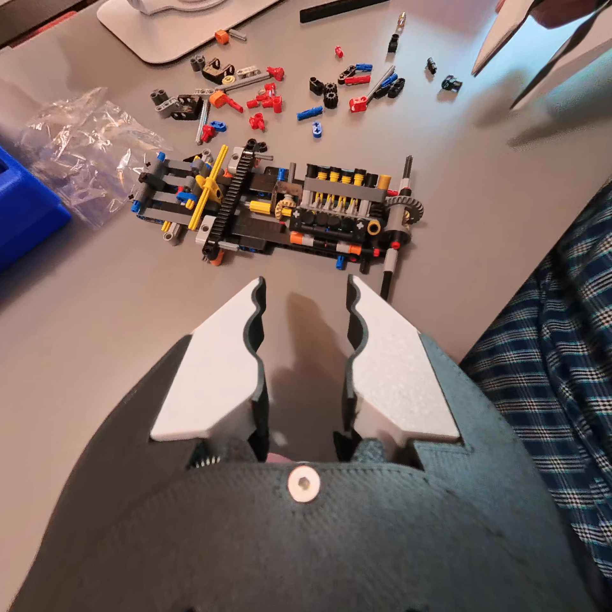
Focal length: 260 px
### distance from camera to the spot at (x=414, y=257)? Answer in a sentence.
The estimated depth of the spot at (x=414, y=257) from the camera is 181 mm.

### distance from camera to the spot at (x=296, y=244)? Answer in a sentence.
The estimated depth of the spot at (x=296, y=244) from the camera is 179 mm.

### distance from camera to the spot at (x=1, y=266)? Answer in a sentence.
The estimated depth of the spot at (x=1, y=266) from the camera is 193 mm.

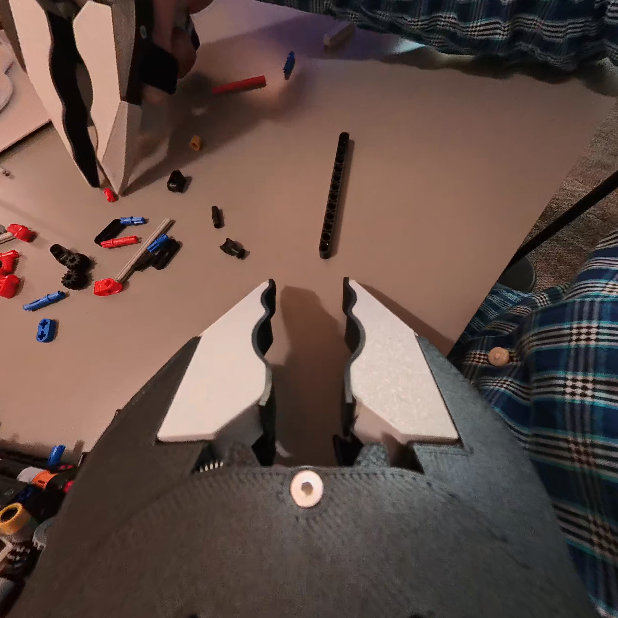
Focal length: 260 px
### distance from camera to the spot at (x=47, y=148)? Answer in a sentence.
The estimated depth of the spot at (x=47, y=148) from the camera is 226 mm.

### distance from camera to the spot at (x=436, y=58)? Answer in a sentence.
The estimated depth of the spot at (x=436, y=58) from the camera is 224 mm.

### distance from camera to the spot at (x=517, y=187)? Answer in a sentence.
The estimated depth of the spot at (x=517, y=187) from the camera is 175 mm.

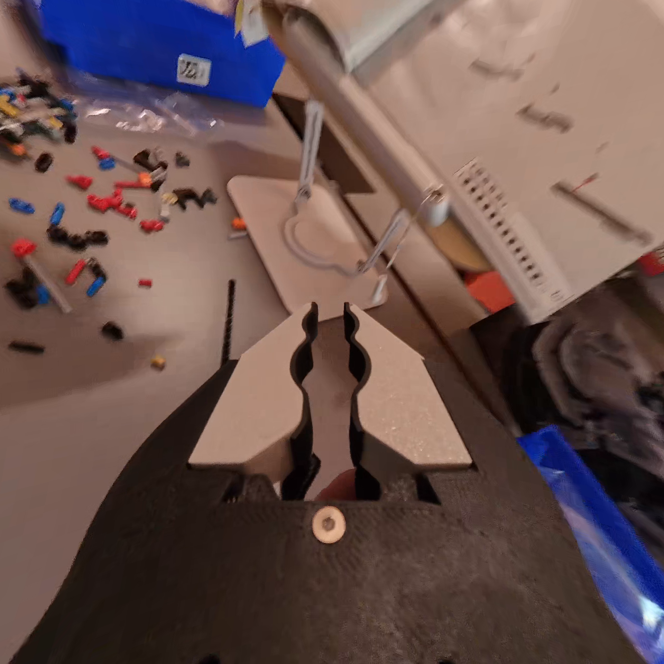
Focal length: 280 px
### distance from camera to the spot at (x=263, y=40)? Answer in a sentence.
The estimated depth of the spot at (x=263, y=40) from the camera is 387 mm.

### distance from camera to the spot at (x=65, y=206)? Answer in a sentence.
The estimated depth of the spot at (x=65, y=206) from the camera is 248 mm.

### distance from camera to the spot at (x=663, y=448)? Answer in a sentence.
The estimated depth of the spot at (x=663, y=448) from the camera is 296 mm.

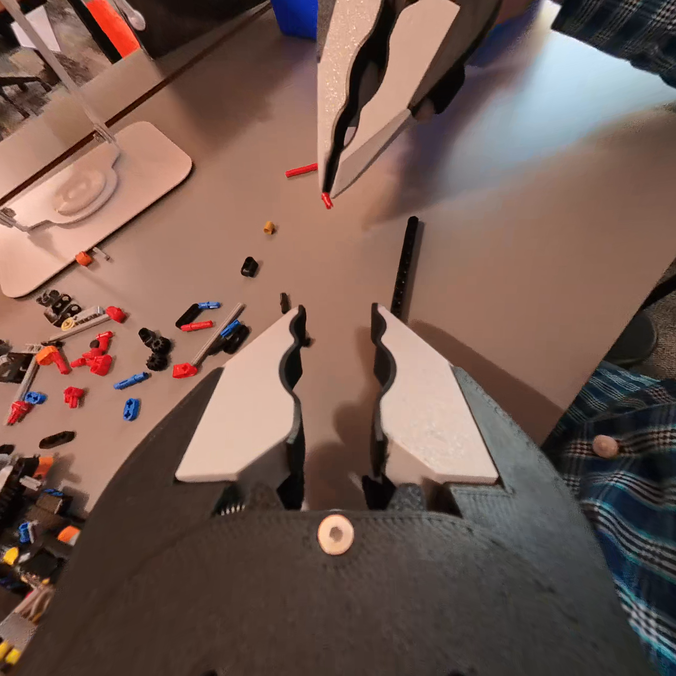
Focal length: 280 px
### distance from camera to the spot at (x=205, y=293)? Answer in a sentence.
The estimated depth of the spot at (x=205, y=293) from the camera is 229 mm.

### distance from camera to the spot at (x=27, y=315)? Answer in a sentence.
The estimated depth of the spot at (x=27, y=315) from the camera is 261 mm.

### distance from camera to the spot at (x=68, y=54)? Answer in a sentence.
The estimated depth of the spot at (x=68, y=54) from the camera is 2868 mm.

